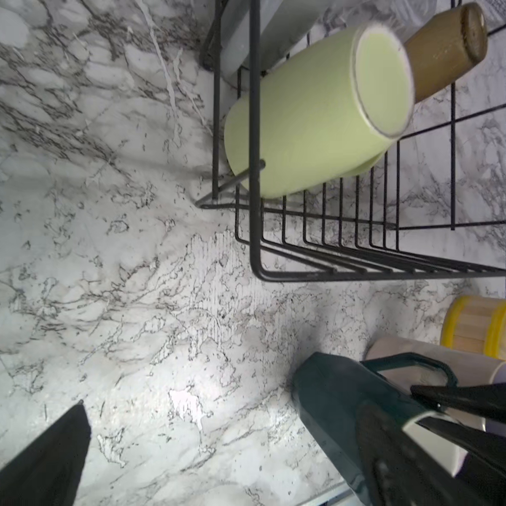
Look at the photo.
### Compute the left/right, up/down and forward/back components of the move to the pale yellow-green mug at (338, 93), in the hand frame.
6.2cm to the right; 9.3cm up; 10.2cm forward

